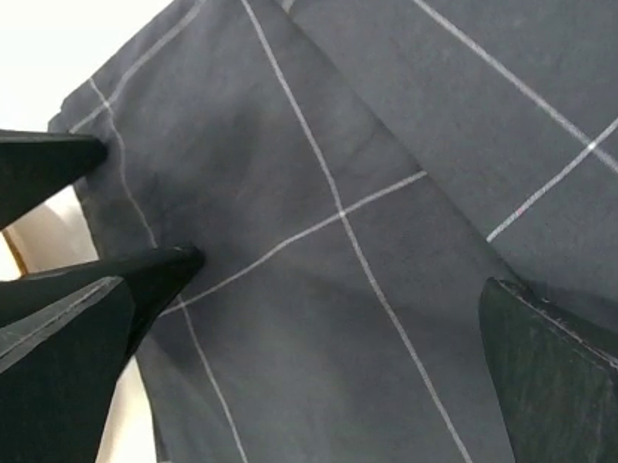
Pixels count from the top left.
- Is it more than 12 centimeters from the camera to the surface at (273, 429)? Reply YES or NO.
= YES
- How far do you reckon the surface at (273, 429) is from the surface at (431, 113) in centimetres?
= 12.3
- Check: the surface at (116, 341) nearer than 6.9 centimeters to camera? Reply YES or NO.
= NO
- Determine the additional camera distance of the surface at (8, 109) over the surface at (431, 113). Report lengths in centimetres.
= 13.3
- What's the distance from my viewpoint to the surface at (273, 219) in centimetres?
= 20.2
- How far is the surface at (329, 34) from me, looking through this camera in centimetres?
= 18.3
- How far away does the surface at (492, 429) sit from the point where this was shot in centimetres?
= 16.6
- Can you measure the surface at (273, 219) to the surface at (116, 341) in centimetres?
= 7.7
